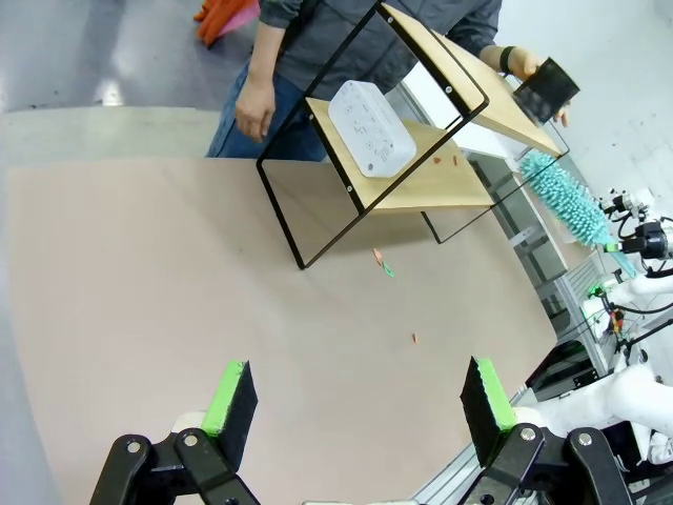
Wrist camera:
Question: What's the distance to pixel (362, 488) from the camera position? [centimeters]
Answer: 45.9 centimeters

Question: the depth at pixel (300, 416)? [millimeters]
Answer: 470 millimeters

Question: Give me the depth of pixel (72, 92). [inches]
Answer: 54.7 inches

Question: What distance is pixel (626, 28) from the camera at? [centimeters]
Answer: 261.2 centimeters

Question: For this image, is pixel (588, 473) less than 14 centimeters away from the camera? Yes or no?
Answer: yes

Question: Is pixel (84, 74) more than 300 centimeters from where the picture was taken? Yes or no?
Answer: no

